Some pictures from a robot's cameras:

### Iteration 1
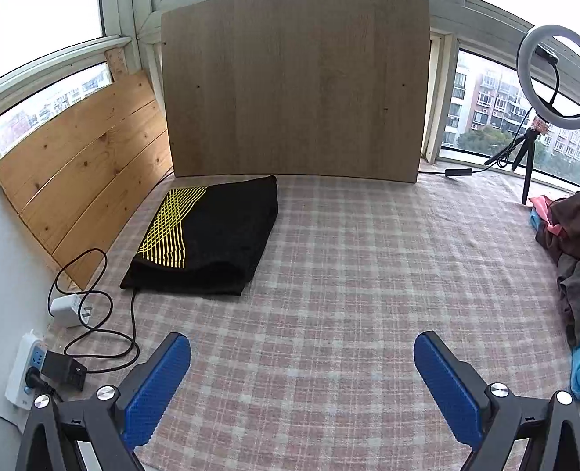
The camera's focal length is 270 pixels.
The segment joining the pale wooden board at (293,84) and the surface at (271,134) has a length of 0.114 metres.

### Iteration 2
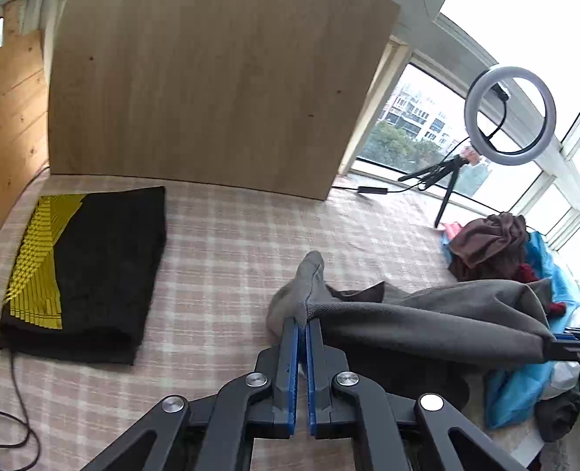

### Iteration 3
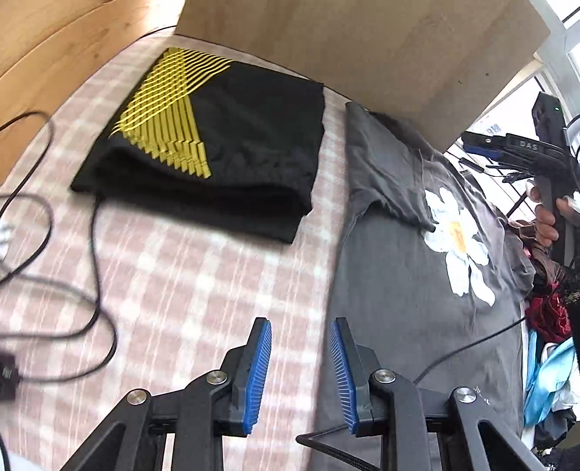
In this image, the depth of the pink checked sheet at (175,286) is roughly 0.191 metres.
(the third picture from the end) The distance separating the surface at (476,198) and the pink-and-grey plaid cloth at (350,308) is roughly 0.418 metres.
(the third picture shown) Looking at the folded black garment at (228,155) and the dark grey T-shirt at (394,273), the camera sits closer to the folded black garment.

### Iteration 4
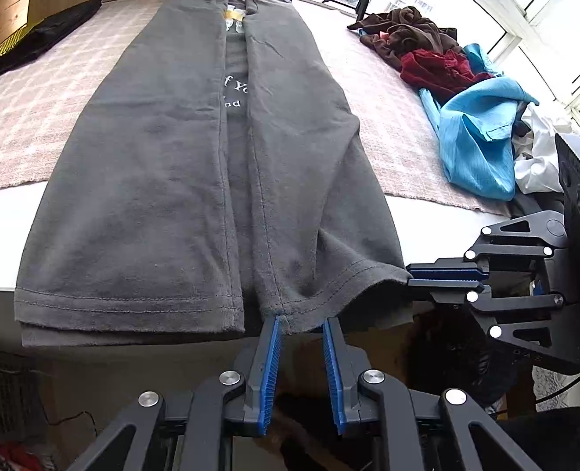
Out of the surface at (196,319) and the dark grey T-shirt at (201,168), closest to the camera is the surface at (196,319).
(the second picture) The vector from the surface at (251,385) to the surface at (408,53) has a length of 0.597 metres.
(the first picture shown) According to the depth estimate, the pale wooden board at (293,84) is 0.468 metres from the camera.
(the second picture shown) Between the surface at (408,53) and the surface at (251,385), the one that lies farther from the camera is the surface at (408,53).
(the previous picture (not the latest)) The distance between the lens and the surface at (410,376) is 0.234 metres.
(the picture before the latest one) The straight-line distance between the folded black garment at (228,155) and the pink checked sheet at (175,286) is 0.123 metres.
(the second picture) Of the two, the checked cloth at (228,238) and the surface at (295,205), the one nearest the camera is the checked cloth at (228,238).
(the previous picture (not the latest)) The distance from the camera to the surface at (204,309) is 0.193 metres.
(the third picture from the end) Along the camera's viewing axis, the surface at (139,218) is 0.325 metres out.
